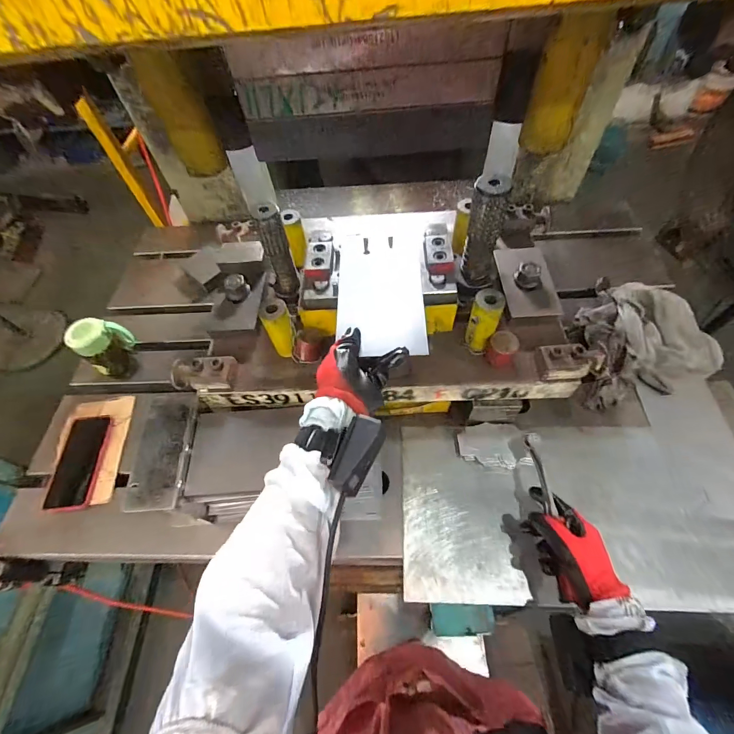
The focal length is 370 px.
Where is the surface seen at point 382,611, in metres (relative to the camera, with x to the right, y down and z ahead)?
(0.052, 0.812, 1.213)

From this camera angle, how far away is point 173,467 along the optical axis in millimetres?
503

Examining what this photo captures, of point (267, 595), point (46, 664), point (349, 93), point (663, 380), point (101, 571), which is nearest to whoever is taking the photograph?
point (267, 595)

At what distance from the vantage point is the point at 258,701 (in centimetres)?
22.2

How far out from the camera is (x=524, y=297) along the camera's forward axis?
1.912 feet

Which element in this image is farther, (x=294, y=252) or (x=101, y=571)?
(x=101, y=571)

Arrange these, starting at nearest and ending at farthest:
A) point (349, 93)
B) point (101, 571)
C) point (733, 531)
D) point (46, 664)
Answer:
point (349, 93) < point (733, 531) < point (46, 664) < point (101, 571)

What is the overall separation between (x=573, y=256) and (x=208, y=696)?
108.5cm

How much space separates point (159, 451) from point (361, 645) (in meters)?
1.054

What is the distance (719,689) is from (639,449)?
1.431 metres

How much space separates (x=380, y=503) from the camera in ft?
1.917

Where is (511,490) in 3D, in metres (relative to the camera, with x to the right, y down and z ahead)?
(0.228, 0.194, 0.578)

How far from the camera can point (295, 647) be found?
27.3cm

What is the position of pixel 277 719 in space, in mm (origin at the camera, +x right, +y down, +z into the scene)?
(-54, 213, 221)

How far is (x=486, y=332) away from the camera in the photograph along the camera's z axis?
1.714 feet

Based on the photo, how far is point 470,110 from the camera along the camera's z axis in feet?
1.062

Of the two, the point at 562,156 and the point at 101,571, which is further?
the point at 101,571

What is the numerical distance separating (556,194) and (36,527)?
132.6cm

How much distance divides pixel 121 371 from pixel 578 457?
85.7cm

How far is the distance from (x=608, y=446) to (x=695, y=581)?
0.659 ft

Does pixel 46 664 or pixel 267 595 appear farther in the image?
pixel 46 664

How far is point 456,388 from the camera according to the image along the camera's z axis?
21.44 inches

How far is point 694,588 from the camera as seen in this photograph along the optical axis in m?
0.505
